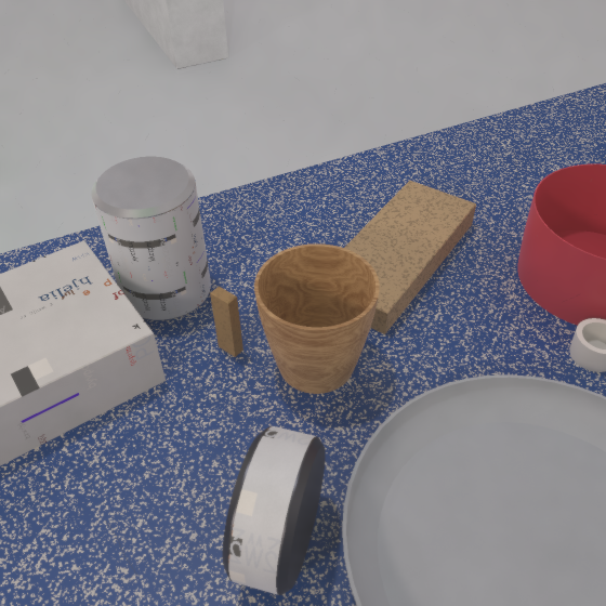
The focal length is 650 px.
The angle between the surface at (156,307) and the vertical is 0 deg.
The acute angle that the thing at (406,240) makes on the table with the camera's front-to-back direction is 35 deg.
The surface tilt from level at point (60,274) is 0 deg.
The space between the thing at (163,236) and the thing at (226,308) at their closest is 1.6in.
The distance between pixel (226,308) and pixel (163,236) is 2.7in.
